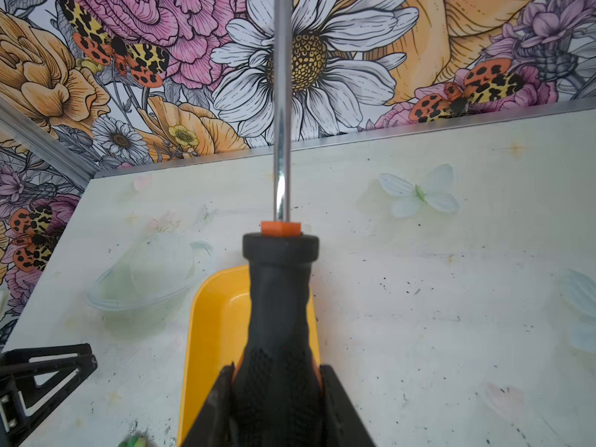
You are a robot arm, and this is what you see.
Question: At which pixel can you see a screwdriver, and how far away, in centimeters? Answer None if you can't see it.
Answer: (x=280, y=294), 7.7 cm

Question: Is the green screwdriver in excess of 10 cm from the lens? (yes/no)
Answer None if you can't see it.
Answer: None

